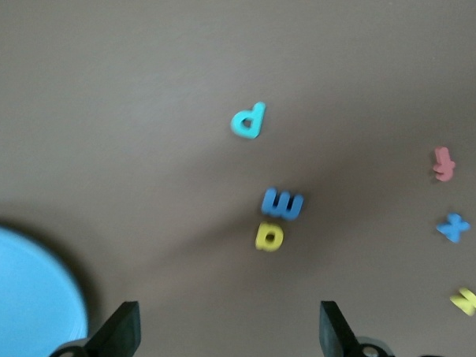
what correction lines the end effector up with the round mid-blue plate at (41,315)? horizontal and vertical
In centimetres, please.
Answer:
20.0 left and 7.4 down
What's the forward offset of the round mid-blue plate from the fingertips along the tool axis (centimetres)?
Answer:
13.4
